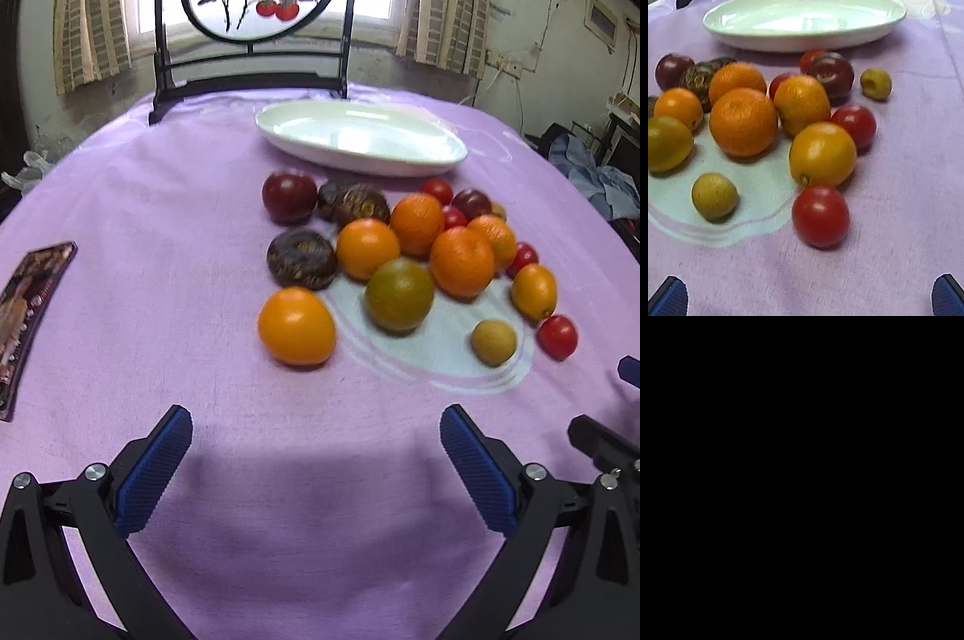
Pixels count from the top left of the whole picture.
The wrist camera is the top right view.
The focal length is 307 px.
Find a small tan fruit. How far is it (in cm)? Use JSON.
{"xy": [714, 196], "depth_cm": 15.7}
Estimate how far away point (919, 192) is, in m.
0.173
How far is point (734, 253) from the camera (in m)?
0.153
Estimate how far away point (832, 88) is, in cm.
21.9
